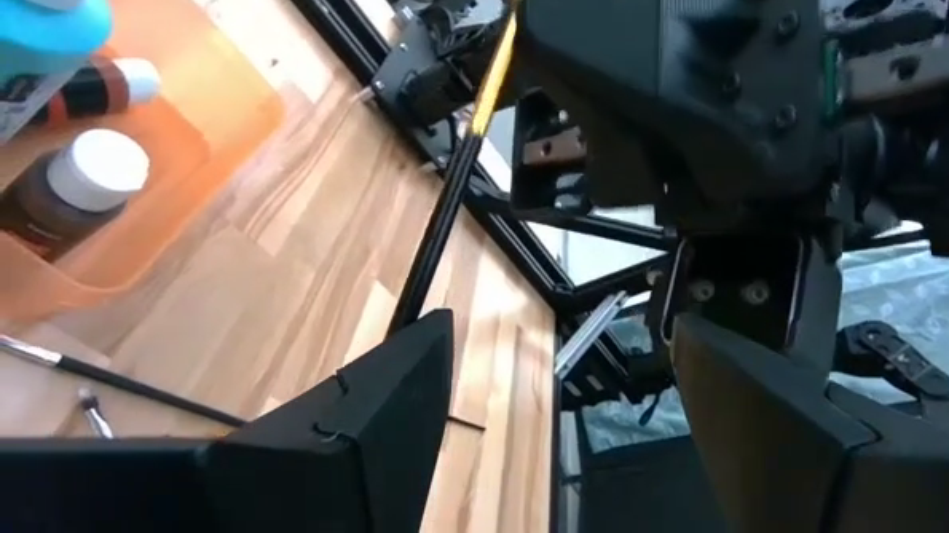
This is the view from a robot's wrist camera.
[request] Looking at the image, how far left or right of the fingertips is the orange tray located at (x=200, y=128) (centimetres)?
[reply] The horizontal offset in the image from the tool tip to the orange tray is 23.0 cm to the left.
[request] Looking at the image, how far left or right of the fingertips is the tall teal bottle (centimetres)?
[reply] The horizontal offset in the image from the tool tip to the tall teal bottle is 15.3 cm to the left.
[request] Distance from the jaw tips to the orange tray along the approach axis (centimetres)?
[reply] The forward distance from the fingertips along the approach axis to the orange tray is 26.8 cm.
[request] How much higher or lower than the tool line is the tall teal bottle, as seen by the wrist camera (centimetres)?
[reply] In gripper coordinates, the vertical delta from the gripper's pointing axis to the tall teal bottle is 7.2 cm up.
